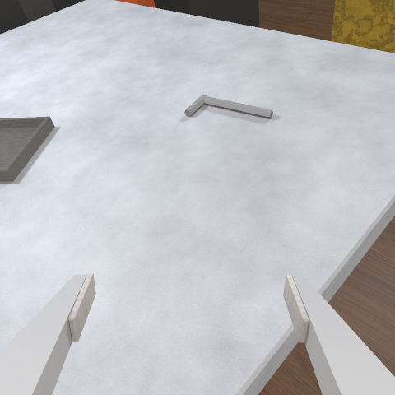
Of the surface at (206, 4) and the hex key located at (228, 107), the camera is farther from the surface at (206, 4).
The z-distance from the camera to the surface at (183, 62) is 0.454 m.
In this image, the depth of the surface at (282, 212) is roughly 0.254 m.
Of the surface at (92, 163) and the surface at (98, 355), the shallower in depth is the surface at (98, 355).
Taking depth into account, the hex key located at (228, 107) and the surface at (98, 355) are 0.247 m apart.
